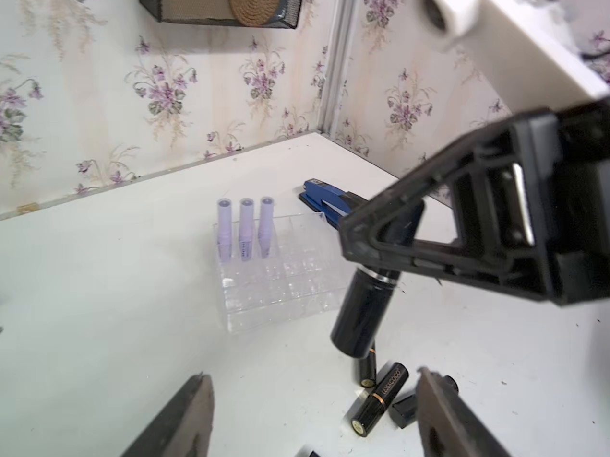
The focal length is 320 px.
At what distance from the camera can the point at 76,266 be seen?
41.2 cm

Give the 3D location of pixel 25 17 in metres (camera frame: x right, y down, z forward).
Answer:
(-0.352, -0.250, 0.404)

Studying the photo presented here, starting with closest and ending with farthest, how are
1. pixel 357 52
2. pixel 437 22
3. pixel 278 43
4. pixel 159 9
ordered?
pixel 437 22
pixel 159 9
pixel 278 43
pixel 357 52

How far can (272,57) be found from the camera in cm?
69.3

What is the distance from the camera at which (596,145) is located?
0.099 meters

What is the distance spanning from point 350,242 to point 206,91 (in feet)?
1.928

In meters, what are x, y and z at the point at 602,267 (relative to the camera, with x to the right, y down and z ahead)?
(0.102, 0.012, 0.107)

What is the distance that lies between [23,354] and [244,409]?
217 millimetres

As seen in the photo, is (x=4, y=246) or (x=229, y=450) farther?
(x=4, y=246)

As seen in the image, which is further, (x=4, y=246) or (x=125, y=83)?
(x=125, y=83)

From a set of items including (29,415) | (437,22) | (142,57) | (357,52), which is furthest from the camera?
(357,52)

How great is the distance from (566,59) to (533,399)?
0.382 metres

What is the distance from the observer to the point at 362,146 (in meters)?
0.866

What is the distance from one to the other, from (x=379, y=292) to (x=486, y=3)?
0.392ft

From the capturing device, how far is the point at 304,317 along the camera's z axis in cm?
40.2

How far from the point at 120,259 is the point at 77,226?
0.093 meters

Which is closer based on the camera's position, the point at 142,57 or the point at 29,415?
the point at 29,415

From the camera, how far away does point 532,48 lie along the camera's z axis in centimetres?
11.6

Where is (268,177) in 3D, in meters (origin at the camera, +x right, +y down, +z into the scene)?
(-0.072, -0.096, 0.633)

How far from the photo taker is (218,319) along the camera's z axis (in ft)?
1.262

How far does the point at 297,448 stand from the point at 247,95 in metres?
0.614

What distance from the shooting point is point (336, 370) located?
0.359m

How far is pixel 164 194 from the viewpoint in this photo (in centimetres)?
54.4
